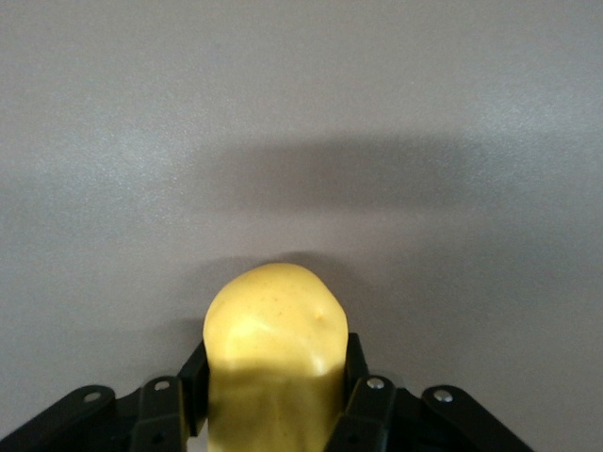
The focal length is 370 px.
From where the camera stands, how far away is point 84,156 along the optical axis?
0.476ft

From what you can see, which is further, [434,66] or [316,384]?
[434,66]

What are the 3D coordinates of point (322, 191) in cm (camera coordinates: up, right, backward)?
(1.6, 0.7, -15.0)

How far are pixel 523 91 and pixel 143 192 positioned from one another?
15.8 cm

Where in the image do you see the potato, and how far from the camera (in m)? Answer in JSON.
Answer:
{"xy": [273, 349], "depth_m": 0.122}

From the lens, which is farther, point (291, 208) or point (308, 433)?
point (291, 208)

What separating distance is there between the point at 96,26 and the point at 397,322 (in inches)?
6.66

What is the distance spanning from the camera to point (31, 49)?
13.8cm

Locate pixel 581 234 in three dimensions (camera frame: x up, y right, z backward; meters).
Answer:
(-0.002, 0.119, -0.155)

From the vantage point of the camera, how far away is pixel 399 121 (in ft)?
0.479

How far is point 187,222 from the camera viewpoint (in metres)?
0.150

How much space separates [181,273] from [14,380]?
0.292 ft

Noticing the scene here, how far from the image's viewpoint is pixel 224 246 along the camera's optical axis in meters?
0.152

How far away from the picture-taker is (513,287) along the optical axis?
0.158 m

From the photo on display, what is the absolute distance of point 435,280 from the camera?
0.157 metres

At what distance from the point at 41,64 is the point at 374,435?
17.1 cm

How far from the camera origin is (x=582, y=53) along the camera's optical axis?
144mm

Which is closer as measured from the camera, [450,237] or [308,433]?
[308,433]
